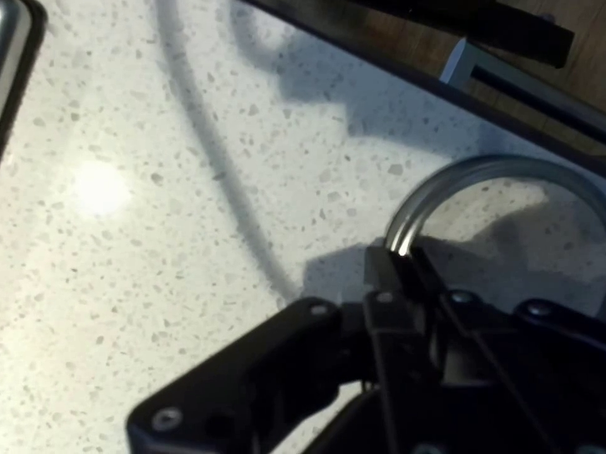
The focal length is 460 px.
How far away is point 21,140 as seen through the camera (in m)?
0.16

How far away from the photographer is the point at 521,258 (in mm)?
186

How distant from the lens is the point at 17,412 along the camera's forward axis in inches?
6.99

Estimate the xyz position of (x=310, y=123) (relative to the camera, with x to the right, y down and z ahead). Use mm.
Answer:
(3, -38, 170)

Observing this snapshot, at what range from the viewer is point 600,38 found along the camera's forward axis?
1070 mm

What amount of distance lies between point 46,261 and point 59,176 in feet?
0.10

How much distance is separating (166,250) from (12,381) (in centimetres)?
7.7

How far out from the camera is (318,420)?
118 millimetres

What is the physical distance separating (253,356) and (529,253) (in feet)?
0.44

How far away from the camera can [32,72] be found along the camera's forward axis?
0.16 metres

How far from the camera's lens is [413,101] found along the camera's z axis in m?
0.17

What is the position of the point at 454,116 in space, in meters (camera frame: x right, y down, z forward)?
(0.057, -0.042, 0.174)

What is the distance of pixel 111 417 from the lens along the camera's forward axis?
0.594ft

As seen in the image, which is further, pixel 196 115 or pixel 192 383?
pixel 196 115

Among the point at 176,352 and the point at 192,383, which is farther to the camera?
the point at 176,352

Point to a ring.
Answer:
[502, 166]

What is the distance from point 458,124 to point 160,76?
0.11 m

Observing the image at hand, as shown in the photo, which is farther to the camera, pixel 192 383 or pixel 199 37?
pixel 199 37
